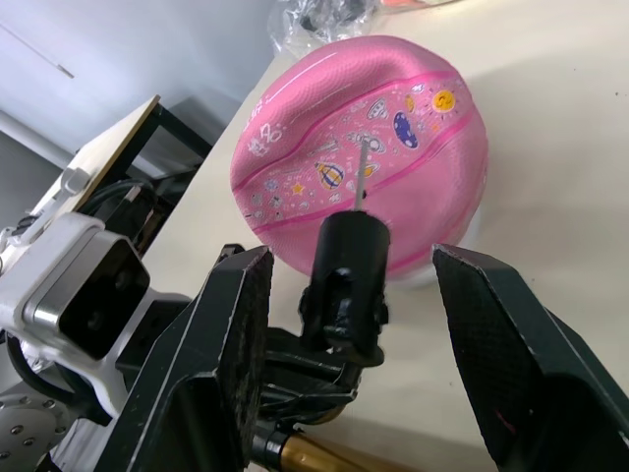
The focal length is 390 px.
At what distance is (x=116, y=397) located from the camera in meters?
0.18

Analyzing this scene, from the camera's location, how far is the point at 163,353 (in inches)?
2.49

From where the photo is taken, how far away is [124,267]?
0.16m

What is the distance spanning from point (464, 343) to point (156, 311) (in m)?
0.14

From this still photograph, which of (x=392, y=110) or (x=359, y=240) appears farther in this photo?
(x=392, y=110)

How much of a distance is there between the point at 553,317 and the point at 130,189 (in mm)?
180

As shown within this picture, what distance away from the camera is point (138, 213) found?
7.11 inches

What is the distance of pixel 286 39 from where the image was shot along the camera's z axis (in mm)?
680

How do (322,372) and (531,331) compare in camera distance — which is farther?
(322,372)

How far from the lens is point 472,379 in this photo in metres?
0.08

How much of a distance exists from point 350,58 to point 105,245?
176mm

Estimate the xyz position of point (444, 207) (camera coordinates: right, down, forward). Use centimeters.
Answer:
(7.5, -1.4, 22.2)

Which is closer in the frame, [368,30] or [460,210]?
[460,210]

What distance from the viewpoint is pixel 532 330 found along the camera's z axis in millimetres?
63

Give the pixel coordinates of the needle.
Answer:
[362,169]

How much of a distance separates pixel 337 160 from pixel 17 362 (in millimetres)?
225

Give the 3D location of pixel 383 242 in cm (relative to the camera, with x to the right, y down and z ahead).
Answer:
(1.7, 0.3, 9.6)

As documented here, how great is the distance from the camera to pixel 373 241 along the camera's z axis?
0.308 ft
